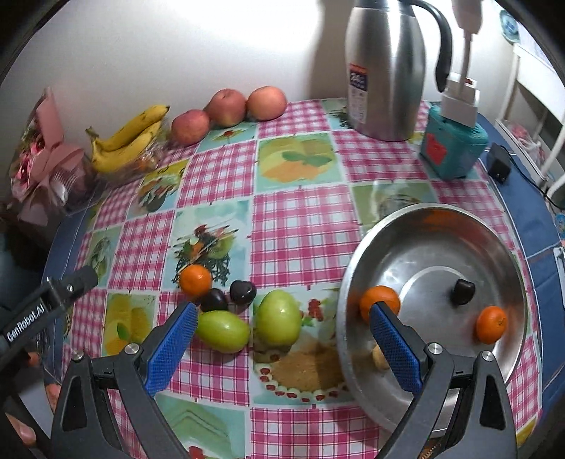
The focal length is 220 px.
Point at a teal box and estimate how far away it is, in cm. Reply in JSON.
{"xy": [452, 147], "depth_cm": 18.4}
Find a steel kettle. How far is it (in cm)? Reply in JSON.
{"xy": [375, 72], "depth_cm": 19.6}
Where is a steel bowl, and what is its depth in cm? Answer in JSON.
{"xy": [422, 247], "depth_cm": 19.8}
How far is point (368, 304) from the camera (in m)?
0.163
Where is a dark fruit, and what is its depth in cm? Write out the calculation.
Pixel: (242, 290)
Endpoints: (229, 293), (256, 293)
Size in pixels = 256 − 229 = 27 px
Real size ≈ 2.6 cm
Distance = focal length × real size / size in pixels = 220 × 2.6 / 27 = 21.2 cm
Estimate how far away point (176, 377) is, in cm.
18.3
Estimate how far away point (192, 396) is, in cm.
17.1
